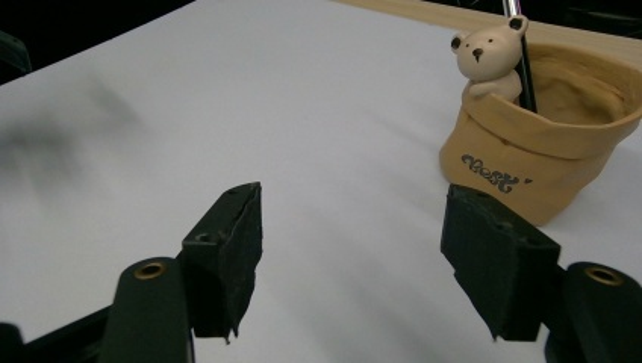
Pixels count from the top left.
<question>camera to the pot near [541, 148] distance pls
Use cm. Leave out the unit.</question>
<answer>15.3</answer>
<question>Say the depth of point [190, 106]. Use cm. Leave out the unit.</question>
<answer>34.6</answer>
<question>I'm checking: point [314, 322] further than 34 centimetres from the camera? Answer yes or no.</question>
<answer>No.</answer>
